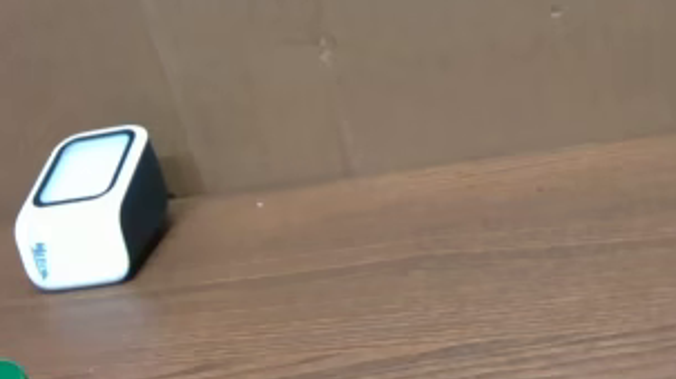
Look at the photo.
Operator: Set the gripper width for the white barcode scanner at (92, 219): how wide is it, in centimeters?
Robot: 11.5 cm
